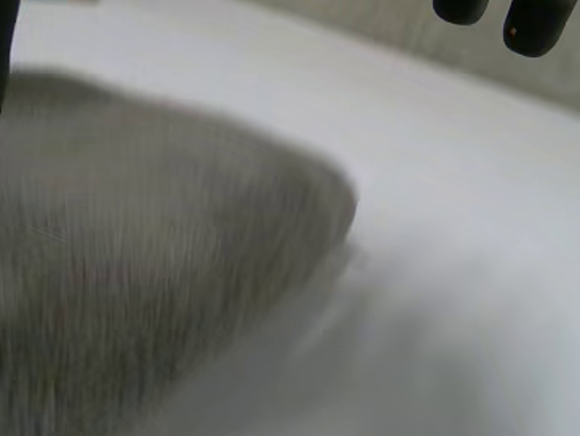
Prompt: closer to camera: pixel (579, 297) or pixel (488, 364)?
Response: Looks like pixel (488, 364).

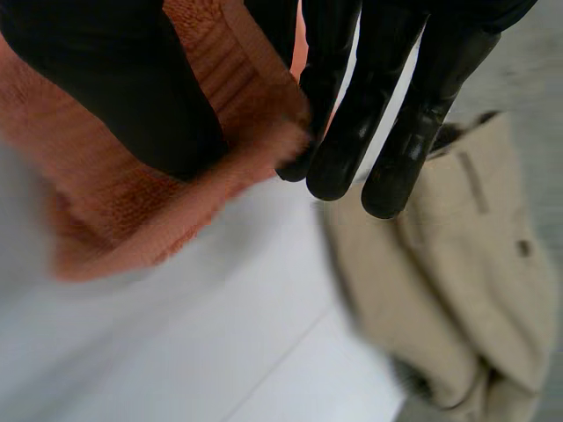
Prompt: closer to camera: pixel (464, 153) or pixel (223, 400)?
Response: Looks like pixel (223, 400).

